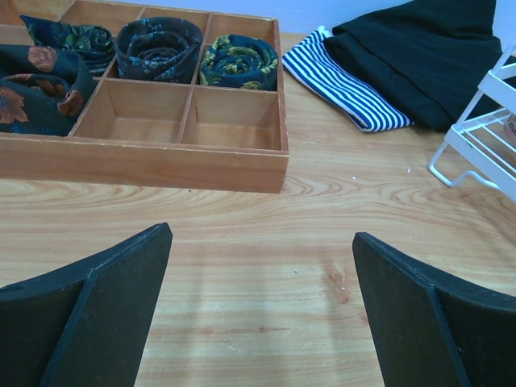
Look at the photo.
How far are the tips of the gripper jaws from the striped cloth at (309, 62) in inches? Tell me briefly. Estimated at 13.4 in.
